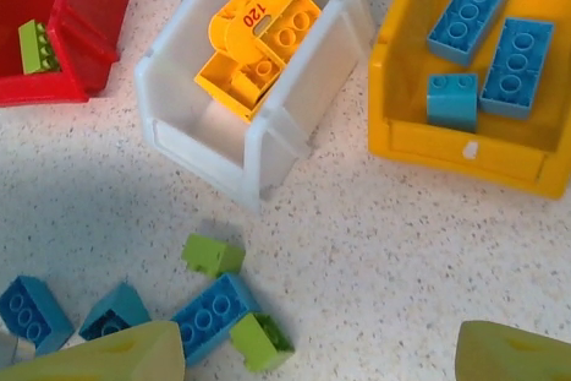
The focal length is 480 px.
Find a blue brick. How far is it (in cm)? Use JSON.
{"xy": [462, 27], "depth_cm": 33.0}
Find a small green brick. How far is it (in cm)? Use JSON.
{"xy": [264, 346], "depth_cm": 29.3}
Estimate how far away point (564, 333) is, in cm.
27.3
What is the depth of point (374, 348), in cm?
30.3
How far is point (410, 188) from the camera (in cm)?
33.0
